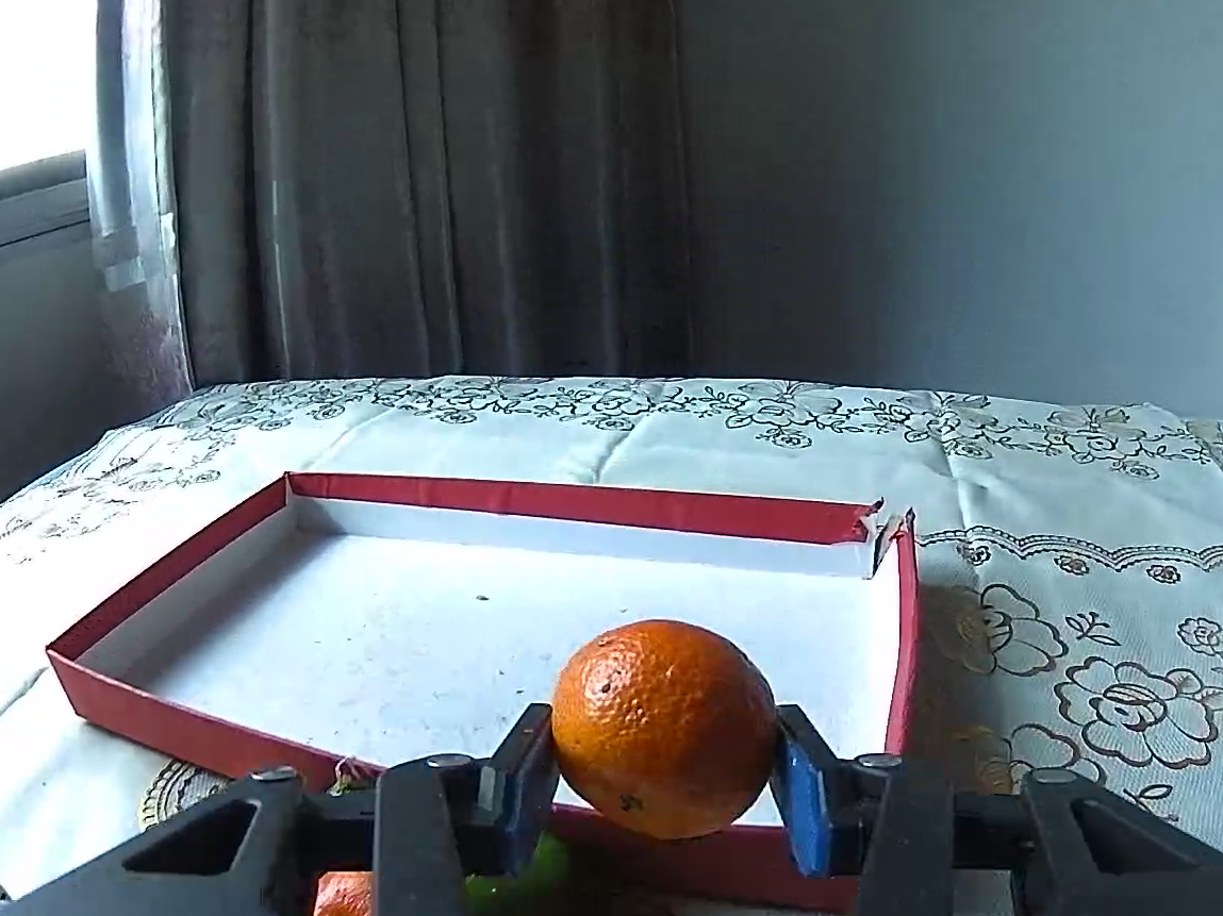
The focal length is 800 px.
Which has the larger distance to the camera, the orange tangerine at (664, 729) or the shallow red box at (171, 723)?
shallow red box

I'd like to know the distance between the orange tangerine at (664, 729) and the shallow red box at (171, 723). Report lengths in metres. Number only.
0.207

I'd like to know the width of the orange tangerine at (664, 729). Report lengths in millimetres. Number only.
33

